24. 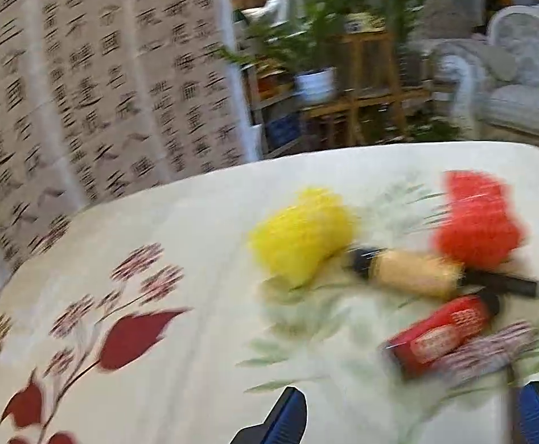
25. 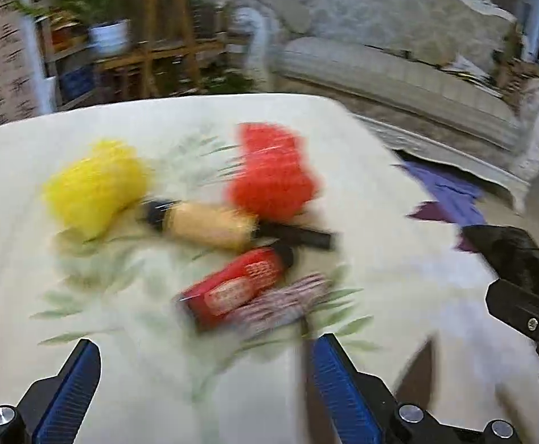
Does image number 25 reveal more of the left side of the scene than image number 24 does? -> no
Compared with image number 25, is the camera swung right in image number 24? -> no
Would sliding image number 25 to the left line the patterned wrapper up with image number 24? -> no
